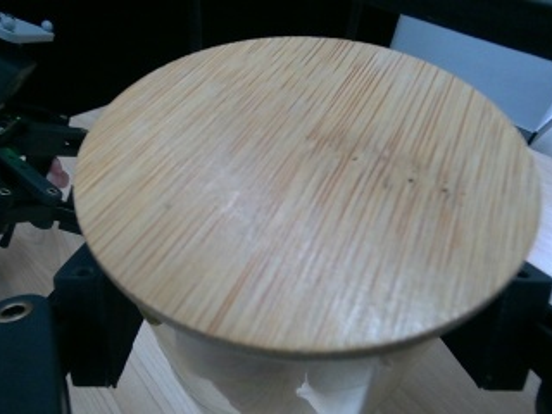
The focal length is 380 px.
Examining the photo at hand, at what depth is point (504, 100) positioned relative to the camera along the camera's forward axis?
1649 mm

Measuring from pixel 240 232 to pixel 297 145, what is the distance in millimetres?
22

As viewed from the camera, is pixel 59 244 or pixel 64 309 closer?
pixel 64 309

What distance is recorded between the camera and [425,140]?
0.07 metres

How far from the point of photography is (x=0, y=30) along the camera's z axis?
0.15 meters

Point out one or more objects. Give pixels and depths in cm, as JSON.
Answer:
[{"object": "lid", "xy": [304, 173], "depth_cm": 6.5}]

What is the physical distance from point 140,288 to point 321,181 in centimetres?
3.3

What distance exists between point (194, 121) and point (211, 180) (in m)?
0.02

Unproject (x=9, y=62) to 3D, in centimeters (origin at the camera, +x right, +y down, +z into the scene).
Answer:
(-12.2, -6.6, 16.1)

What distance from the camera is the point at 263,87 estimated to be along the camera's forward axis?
3.24 inches

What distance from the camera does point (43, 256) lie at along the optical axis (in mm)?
286

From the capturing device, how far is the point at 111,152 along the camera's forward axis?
67 mm

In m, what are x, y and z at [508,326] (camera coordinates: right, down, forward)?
(0.044, 0.023, 0.074)

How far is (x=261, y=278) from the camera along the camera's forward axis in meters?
0.05

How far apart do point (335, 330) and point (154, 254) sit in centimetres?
2.7

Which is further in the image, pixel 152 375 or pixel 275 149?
pixel 152 375

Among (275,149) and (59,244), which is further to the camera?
(59,244)

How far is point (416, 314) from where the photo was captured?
0.05 m
